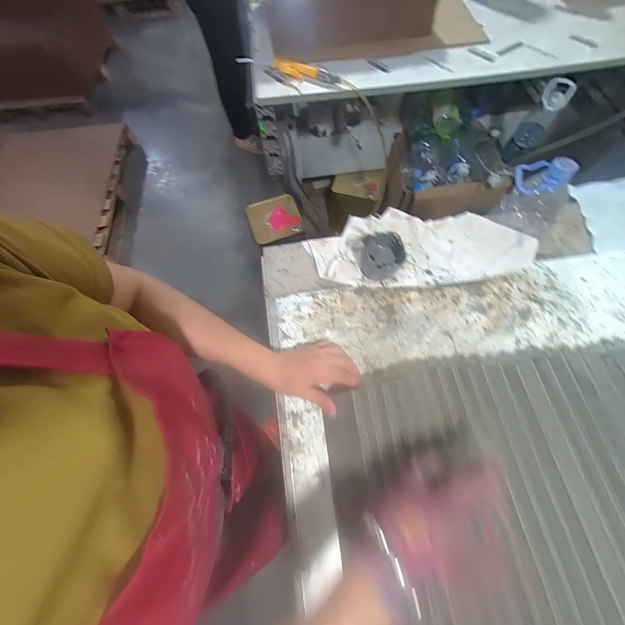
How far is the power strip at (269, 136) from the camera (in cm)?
87.6
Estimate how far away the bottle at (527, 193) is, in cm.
45.2
